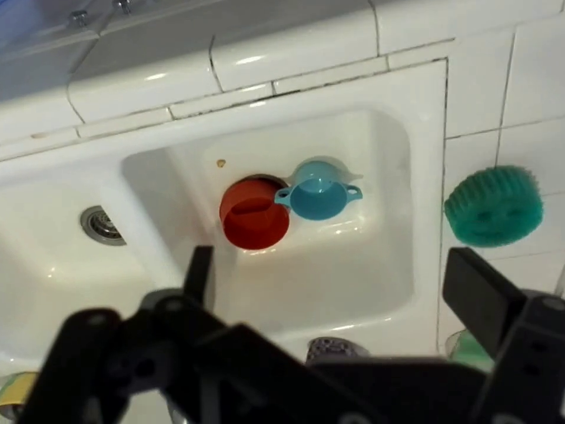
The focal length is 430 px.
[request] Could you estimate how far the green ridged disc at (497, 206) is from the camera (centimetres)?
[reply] About 49.8 centimetres from the camera.
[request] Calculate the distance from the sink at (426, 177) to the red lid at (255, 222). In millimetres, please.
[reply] They're about 376 millimetres apart.
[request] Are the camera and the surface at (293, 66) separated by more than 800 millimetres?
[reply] no
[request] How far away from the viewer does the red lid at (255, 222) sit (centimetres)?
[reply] Maybe 82.0 centimetres.
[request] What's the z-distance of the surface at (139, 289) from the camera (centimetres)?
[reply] Somewhere near 89.6 centimetres.
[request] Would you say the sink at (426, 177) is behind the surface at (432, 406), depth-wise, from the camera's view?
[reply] yes
